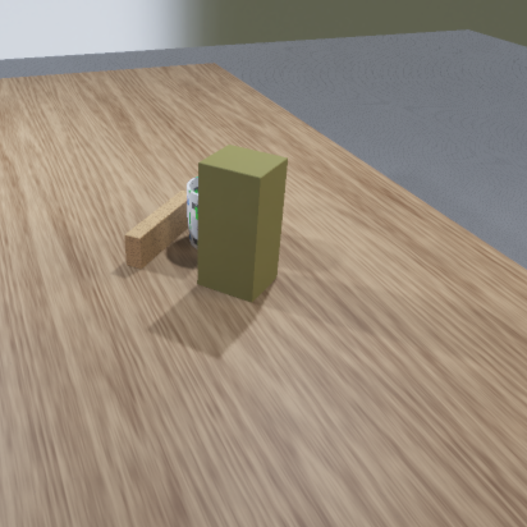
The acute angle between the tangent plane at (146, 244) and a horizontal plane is 90°.
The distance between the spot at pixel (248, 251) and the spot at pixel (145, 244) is 15.3 cm.
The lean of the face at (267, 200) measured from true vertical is 0°.
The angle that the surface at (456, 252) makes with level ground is 0°.
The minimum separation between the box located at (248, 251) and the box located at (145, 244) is 7.9 cm.
